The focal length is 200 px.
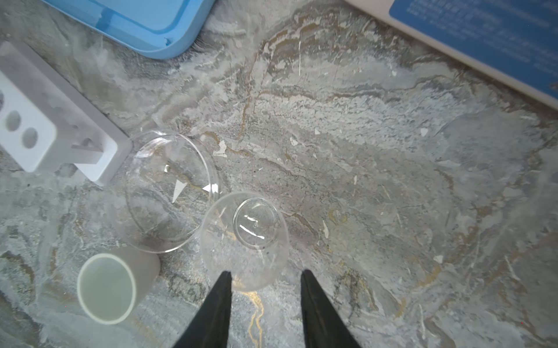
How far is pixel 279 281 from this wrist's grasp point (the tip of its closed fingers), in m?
0.067

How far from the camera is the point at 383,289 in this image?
143 mm

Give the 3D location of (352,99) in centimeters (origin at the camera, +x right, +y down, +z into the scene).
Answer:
(6.7, -5.2, 15.0)

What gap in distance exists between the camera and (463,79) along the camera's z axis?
0.140 meters

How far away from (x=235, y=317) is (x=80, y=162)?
0.167 meters

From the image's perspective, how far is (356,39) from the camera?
15.1 cm

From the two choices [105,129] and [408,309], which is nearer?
[408,309]

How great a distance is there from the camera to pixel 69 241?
0.589 feet

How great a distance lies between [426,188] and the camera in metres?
0.141

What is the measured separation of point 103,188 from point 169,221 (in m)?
0.071

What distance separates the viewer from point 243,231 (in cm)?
15.8

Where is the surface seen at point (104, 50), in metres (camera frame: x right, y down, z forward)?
(-0.149, -0.105, 0.181)

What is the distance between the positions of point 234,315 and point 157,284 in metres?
0.070

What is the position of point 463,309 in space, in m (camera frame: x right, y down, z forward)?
(0.139, 0.091, 0.135)

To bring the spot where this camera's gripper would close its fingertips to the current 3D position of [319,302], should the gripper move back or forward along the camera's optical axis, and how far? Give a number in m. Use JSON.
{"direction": "back", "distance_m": 0.024}

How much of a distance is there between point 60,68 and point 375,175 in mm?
298

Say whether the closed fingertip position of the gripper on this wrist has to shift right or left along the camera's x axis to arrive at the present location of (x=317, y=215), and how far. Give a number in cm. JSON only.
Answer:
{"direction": "right", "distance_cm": 4.1}

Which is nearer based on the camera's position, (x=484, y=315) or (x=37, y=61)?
(x=484, y=315)

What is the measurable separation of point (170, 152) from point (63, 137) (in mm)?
66

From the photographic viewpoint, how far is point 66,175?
0.598 feet

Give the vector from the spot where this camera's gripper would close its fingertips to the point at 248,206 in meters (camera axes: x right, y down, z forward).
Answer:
(-0.013, -0.023, 0.064)

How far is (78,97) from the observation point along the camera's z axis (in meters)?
0.178

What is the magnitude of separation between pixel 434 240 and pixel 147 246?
0.737 ft

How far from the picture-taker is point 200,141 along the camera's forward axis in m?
0.165
